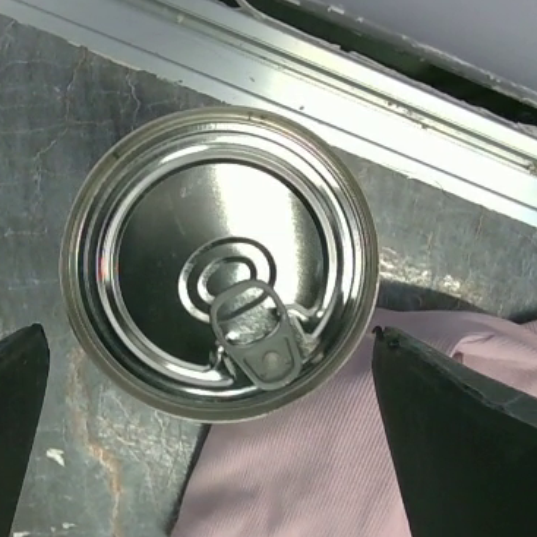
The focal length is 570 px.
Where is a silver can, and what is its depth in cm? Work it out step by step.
Position in the image: (220, 259)
Opposite edges: (65, 295), (373, 234)
Size in the image = sqrt((373 - 65)^2 + (295 - 234)^2) = 314 px
Real size: about 8.4 cm
Depth = focal length * real size / size in the image = 570 * 8.4 / 314 = 15.2 cm
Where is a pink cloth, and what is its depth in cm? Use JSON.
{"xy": [291, 515], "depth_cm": 24.6}
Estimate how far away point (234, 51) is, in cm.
29.1
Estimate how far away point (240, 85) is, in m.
0.29
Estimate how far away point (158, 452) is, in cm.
28.1
